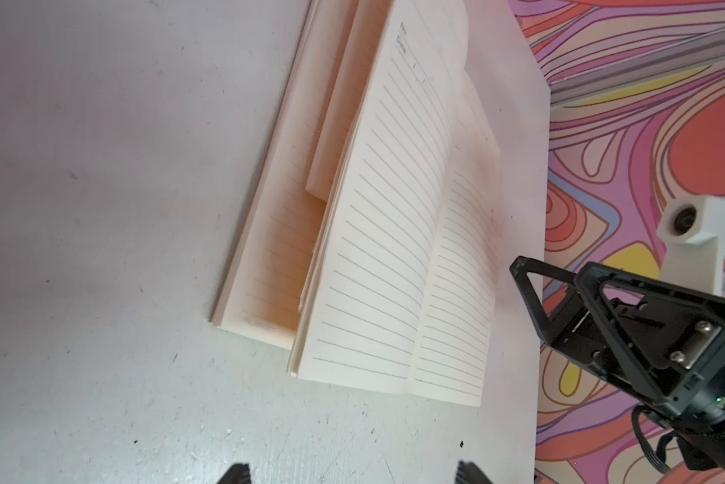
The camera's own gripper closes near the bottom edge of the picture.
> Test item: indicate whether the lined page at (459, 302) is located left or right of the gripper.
right
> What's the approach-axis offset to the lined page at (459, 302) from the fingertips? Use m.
0.251 m
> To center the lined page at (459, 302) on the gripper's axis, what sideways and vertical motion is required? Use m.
right by 0.113 m; down by 0.086 m
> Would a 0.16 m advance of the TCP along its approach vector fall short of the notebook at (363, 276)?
nope
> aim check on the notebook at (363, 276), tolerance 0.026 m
yep
